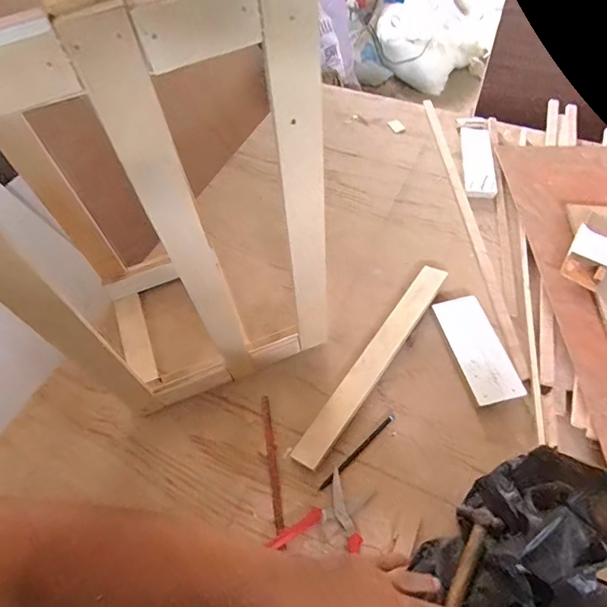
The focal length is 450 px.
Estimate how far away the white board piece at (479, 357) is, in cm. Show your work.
Opposite edges: (453, 299), (504, 402)
Actual size across the line of sight ≈ 19.8 cm
Size in pixels = √((504 − 453)² + (402 − 299)²) = 115 px
Distance from the camera = focal length × actual size / size in pixels = 450 × 19.8 / 115 = 77.5 cm
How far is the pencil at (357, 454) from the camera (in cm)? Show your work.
Opposite edges: (393, 415), (318, 490)
Actual size across the line of sight ≈ 16.8 cm
Size in pixels = √((393 − 318)² + (490 − 415)²) = 106 px
Distance from the camera = focal length × actual size / size in pixels = 450 × 16.8 / 106 = 71.3 cm
